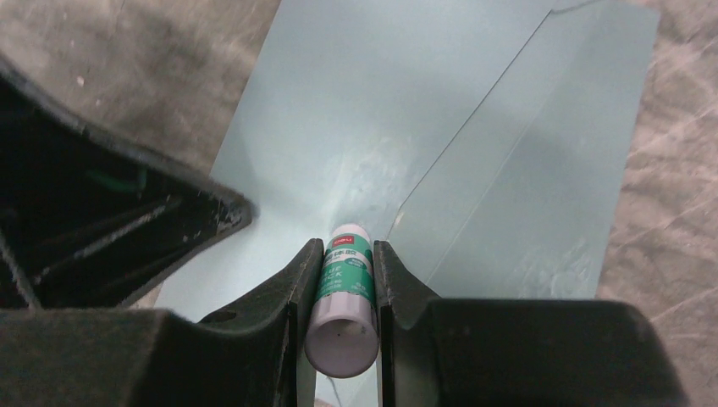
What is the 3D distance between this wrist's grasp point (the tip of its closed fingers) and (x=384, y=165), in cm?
3.8

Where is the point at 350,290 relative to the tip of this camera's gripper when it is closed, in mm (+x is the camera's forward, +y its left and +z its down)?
(-45, -1, 6)

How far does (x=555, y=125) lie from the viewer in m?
0.151

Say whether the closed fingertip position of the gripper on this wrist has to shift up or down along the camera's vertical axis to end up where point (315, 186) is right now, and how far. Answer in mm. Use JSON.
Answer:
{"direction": "up", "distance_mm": 25}

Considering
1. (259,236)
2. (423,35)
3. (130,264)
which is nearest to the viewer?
(130,264)

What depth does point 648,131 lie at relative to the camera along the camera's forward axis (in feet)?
0.492

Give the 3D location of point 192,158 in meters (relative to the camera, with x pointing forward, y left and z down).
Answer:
(0.165, 0.078, -0.019)

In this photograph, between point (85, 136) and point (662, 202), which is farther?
point (662, 202)

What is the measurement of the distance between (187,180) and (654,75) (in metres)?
0.185

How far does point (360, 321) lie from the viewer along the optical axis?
93 millimetres

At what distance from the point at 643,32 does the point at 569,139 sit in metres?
0.047

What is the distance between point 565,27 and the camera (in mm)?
142

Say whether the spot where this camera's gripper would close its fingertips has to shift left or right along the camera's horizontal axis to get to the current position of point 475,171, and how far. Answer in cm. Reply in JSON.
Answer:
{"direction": "right", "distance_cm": 5.3}

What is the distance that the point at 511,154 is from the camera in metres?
0.155

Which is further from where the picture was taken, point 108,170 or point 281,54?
point 281,54

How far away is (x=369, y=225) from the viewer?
166 millimetres

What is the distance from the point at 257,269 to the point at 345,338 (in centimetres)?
9.2

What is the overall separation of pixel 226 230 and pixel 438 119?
3.90 inches

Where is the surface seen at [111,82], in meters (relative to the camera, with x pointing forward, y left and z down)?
(0.158, 0.111, -0.052)

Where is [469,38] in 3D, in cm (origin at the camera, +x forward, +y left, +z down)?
(14.5, -4.1, -6.5)

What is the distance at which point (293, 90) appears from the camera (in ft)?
0.507

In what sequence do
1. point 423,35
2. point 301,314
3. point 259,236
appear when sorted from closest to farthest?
point 301,314
point 423,35
point 259,236

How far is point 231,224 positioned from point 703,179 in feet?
0.654

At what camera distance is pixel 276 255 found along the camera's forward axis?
17.3 centimetres

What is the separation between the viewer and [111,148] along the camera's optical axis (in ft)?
0.348

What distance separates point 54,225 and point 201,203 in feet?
0.147
